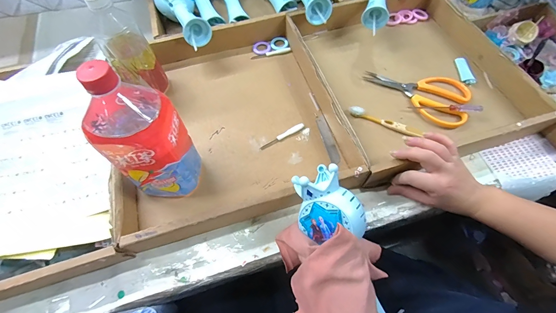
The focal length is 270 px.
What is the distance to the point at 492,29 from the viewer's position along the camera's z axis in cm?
57.8

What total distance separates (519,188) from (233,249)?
0.461m

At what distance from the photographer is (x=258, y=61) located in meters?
0.557

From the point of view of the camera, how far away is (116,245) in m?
0.336

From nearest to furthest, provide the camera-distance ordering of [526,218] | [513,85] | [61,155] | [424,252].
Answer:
[526,218]
[61,155]
[513,85]
[424,252]

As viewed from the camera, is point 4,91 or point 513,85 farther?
point 513,85

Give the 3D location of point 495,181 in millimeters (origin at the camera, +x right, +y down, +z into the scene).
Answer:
(344, 40, 433)

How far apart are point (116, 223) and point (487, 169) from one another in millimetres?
562

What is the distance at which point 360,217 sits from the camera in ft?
1.031

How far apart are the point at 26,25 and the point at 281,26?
578 millimetres

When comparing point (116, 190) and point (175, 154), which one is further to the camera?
point (116, 190)

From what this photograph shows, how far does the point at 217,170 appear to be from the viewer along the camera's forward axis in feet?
1.448

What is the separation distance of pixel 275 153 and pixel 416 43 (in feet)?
1.295

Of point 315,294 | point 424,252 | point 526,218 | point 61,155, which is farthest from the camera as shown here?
point 424,252

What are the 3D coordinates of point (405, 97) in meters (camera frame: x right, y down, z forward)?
(0.234, -0.109, 0.503)

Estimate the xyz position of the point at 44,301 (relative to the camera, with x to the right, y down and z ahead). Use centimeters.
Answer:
(-30.2, 18.8, 35.4)

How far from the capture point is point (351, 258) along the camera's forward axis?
0.290 meters

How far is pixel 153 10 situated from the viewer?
56.5cm

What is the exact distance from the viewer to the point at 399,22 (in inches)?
23.86

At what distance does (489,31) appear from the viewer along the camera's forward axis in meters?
0.565

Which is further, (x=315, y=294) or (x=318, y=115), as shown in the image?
(x=318, y=115)

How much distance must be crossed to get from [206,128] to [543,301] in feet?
3.643

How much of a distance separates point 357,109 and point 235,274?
1.091 feet
